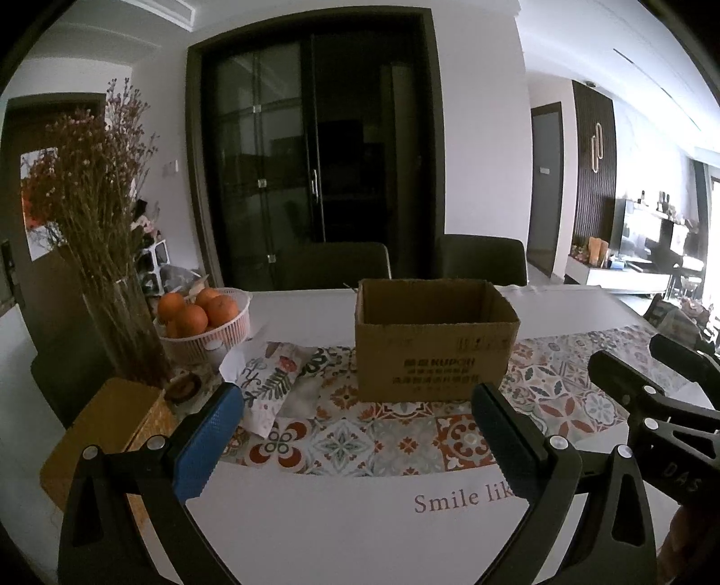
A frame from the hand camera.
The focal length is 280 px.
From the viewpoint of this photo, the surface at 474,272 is 949 mm away.
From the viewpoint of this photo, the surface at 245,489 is 283 mm away.
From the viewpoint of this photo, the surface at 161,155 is 1312 mm away.
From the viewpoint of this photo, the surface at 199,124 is 1288 mm away.
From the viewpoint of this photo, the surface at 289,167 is 1493 mm away.
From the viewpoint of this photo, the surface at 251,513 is 252 mm away.
